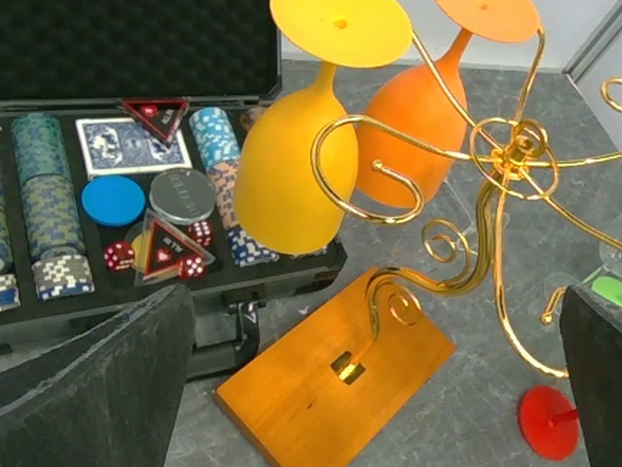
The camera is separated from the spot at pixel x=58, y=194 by 21 inches.
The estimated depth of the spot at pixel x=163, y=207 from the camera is 22 inches.
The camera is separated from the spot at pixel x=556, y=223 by 31 inches.
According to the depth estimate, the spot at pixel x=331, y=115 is 14 inches from the camera.
